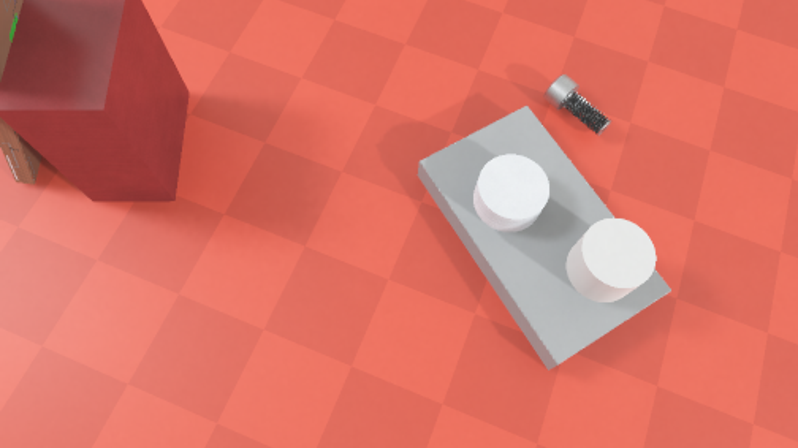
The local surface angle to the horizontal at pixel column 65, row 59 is 0°.
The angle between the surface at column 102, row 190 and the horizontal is 90°.
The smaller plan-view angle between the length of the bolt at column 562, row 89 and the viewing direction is 47°.
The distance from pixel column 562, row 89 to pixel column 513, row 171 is 7 cm.
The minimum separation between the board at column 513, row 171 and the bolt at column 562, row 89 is 2 cm.
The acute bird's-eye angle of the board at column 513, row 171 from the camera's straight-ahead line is 35°.
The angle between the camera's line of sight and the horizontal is 68°.
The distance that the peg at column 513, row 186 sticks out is 2 cm.
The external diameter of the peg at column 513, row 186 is 4 cm.
